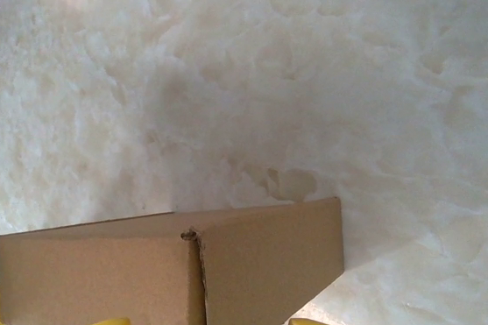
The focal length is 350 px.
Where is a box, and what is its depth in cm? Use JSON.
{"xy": [204, 282], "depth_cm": 11.1}
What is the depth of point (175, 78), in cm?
30.5
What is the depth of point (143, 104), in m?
0.332
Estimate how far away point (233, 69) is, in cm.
26.9
